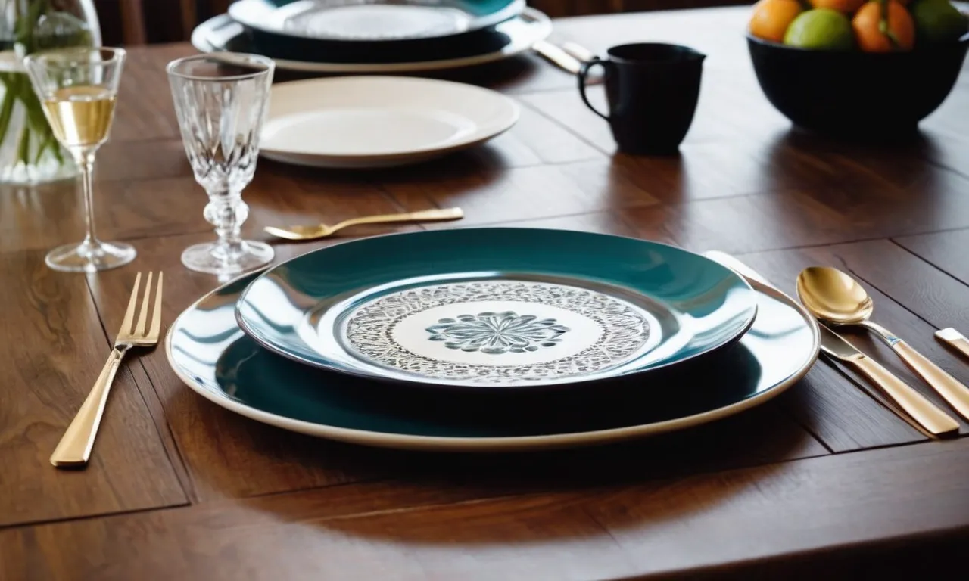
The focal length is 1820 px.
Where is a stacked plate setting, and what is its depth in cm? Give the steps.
Position in the image: (490, 340)
Edges: (166, 345), (815, 340)
Apparent span = sqrt((815 - 166)**2 + (345 - 340)**2) = 649 px
Actual span ~ 32.9 cm
Depth = focal length * actual span / apparent span = 1820 * 32.9 / 649 = 92.3 cm
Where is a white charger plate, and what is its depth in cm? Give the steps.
Position in the image: (380, 121)
Edges: (263, 127), (518, 113)
Apparent span = sqrt((518 - 263)**2 + (127 - 113)**2) = 255 px
Actual span ~ 19.6 cm
Depth = focal length * actual span / apparent span = 1820 * 19.6 / 255 = 139.9 cm
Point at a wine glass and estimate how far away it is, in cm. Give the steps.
Position in the image: (82, 135)
Edges: (73, 48), (93, 271)
Apparent span = sqrt((93 - 73)**2 + (271 - 48)**2) = 224 px
Actual span ~ 13.9 cm
Depth = focal length * actual span / apparent span = 1820 * 13.9 / 224 = 112.9 cm
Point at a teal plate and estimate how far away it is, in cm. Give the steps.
Position in the image: (480, 414)
Edges: (175, 371), (795, 380)
Apparent span = sqrt((795 - 175)**2 + (380 - 371)**2) = 620 px
Actual span ~ 29.5 cm
Depth = focal length * actual span / apparent span = 1820 * 29.5 / 620 = 86.6 cm
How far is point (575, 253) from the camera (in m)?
1.032
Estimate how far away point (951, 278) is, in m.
1.082
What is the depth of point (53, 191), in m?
1.266
